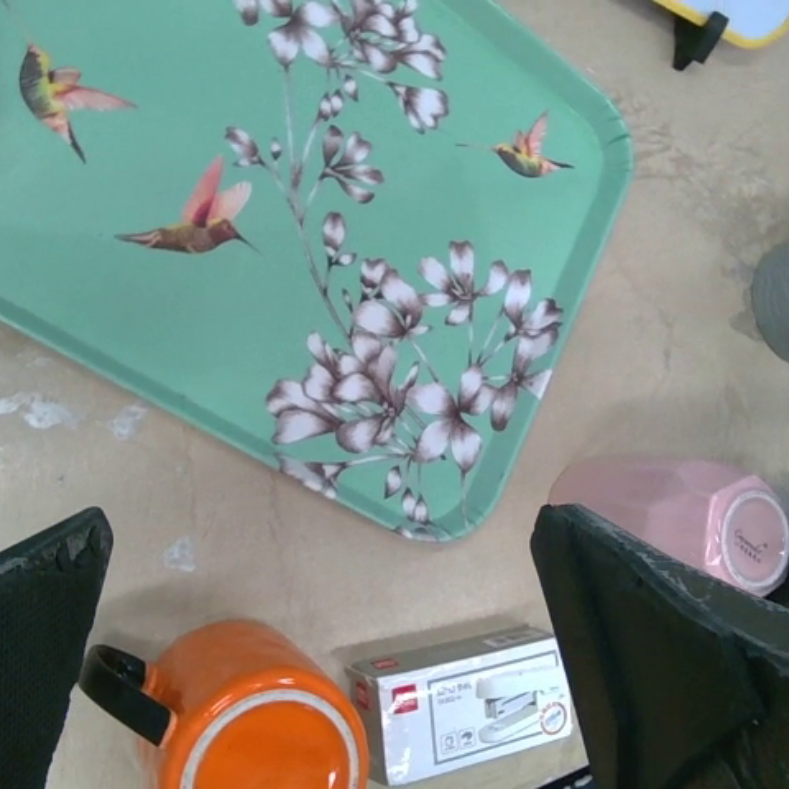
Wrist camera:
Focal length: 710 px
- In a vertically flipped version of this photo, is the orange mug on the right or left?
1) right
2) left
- 2)
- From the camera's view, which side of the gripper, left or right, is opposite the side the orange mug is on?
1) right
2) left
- 1)
